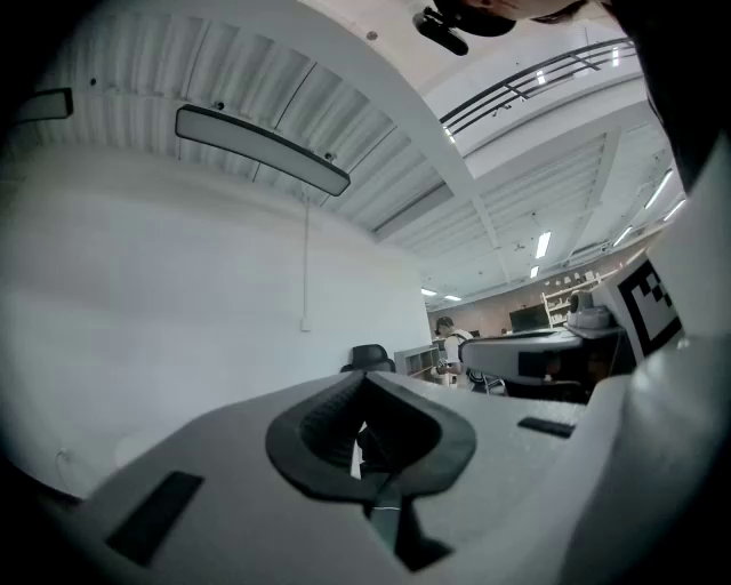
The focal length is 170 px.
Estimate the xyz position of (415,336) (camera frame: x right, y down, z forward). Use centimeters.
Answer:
(70.5, 68.3, 232.4)

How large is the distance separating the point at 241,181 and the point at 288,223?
62.4cm

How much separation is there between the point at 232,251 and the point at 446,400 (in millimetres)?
1449

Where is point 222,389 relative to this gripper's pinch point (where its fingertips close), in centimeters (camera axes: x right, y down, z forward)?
(-85.0, 54.2, 64.2)

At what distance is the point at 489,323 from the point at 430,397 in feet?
24.184

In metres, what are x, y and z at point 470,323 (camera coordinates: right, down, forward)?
(4.107, 1.404, 6.065)

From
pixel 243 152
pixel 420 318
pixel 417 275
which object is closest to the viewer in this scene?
pixel 243 152

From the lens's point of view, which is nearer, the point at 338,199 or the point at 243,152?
the point at 243,152

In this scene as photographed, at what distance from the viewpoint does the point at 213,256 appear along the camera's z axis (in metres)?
0.952

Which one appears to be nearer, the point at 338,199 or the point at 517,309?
the point at 338,199

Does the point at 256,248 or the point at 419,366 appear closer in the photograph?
the point at 256,248

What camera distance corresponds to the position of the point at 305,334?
1.269 meters

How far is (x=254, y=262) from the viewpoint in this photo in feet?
3.807

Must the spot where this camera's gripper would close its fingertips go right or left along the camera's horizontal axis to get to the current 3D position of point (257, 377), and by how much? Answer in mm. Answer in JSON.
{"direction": "left", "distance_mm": 697}

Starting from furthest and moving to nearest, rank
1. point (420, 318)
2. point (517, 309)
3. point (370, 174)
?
point (517, 309) → point (420, 318) → point (370, 174)

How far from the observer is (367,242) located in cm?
227.1

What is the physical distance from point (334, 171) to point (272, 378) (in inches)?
58.19

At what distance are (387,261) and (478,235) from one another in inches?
73.35

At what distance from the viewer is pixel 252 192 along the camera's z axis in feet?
4.278

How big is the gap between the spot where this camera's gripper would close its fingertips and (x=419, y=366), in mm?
2131

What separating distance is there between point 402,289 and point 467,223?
5.000 feet

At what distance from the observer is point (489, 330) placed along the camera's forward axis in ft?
18.204

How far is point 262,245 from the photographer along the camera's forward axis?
1245mm

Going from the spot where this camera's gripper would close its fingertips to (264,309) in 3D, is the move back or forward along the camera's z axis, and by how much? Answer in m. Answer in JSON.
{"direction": "forward", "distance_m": 1.005}

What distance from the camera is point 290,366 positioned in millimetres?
1102

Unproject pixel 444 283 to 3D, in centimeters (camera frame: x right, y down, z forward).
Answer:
(246.4, -13.3, 503.5)

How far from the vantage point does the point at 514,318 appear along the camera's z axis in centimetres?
504.5
